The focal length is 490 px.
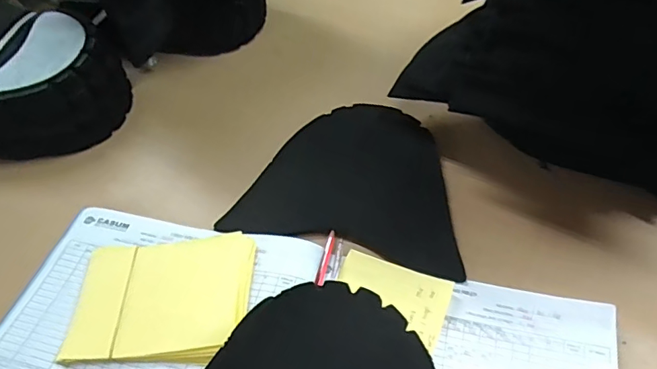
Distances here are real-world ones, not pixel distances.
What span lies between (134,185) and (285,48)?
0.962ft

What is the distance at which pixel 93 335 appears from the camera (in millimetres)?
446

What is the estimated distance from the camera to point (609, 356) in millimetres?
407

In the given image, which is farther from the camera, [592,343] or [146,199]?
[146,199]

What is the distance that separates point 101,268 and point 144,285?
0.051m

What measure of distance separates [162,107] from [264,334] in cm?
33.8

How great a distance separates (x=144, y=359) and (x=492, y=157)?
1.375 ft

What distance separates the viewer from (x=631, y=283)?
458 mm

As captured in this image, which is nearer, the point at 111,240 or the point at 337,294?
the point at 337,294

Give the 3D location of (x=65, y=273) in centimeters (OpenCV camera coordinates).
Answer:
(-25.8, 8.8, 49.1)

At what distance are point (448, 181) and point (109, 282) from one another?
0.363 m

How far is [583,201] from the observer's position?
518mm

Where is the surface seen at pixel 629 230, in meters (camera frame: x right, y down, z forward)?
(0.315, 0.049, 0.492)

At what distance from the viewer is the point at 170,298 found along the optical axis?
0.455m

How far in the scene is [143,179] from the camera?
63.2 cm

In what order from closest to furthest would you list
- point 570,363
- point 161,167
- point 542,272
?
point 570,363 → point 542,272 → point 161,167

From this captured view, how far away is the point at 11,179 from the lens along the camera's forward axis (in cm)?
60.4

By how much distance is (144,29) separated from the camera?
2.022 ft

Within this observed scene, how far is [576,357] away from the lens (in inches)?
16.24

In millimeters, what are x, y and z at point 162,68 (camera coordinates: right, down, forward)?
(-217, -152, 656)

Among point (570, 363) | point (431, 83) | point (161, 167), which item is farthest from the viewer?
point (161, 167)

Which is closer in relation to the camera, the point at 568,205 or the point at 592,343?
the point at 592,343

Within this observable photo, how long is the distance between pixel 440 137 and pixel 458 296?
0.203 metres
